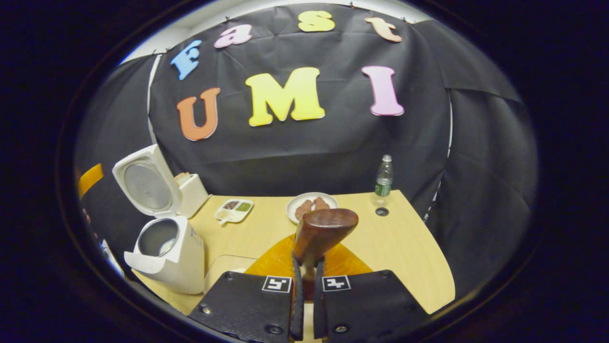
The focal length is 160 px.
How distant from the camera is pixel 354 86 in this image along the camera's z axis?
601mm

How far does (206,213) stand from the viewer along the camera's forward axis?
607 millimetres

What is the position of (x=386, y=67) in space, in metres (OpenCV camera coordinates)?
(0.414, -0.602, 0.539)

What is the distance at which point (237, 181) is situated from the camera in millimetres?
783

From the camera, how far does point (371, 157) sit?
2.283ft

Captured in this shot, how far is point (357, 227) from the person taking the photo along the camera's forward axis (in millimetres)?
457

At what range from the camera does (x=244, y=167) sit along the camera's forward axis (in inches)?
29.64

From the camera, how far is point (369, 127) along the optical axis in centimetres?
64.8

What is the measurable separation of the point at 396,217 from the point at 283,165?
0.55 meters

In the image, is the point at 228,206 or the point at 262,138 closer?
the point at 228,206

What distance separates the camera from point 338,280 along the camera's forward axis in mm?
62

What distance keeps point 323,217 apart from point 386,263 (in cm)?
38.3

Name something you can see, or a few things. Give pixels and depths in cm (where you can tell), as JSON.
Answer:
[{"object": "plate", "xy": [294, 207], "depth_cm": 59.0}, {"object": "wooden spoon", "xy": [320, 233], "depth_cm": 7.4}, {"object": "white box", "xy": [192, 192], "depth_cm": 60.1}, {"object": "wooden table", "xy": [411, 253], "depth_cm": 29.8}, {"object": "plastic bottle", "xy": [383, 176], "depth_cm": 48.8}, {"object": "rice cooker", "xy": [167, 247]}]

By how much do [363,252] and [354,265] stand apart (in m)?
0.35

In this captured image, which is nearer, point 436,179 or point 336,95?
point 336,95

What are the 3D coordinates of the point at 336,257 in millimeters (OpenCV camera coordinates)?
(23, 70, 95)

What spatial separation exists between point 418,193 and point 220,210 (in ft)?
3.49
